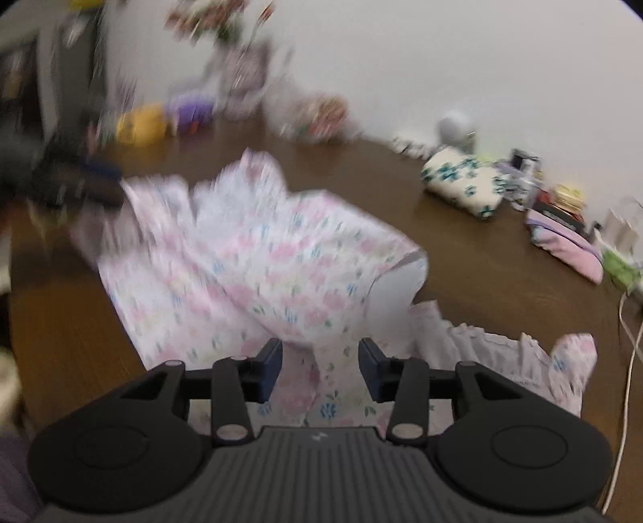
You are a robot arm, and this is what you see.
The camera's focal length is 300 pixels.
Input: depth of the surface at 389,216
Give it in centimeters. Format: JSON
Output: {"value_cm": 37.0}
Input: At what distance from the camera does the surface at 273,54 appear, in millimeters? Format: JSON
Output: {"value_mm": 736}
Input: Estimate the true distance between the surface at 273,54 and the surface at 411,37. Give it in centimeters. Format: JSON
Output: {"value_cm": 45.4}
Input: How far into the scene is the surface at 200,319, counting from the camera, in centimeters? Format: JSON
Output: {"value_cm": 21.7}
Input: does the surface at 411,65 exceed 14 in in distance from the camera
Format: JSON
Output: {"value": true}
